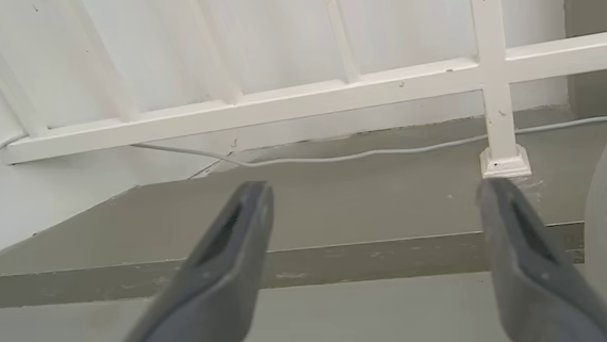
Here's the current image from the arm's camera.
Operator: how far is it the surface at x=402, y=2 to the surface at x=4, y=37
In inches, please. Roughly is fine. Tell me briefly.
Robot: About 27 in, straight-line.
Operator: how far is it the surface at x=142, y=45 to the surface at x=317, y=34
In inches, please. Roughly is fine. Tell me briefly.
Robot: About 14 in, straight-line.
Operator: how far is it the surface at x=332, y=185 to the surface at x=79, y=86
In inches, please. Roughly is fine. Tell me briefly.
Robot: About 20 in, straight-line.
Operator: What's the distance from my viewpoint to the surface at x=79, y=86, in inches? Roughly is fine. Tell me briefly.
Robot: Close to 40 in.
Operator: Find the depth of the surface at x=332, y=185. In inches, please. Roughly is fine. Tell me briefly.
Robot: Estimated at 35 in.
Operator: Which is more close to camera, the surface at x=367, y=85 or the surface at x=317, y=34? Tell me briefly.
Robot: The surface at x=367, y=85 is nearer the lens.
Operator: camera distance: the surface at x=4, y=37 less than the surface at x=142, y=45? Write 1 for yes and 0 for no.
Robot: 1
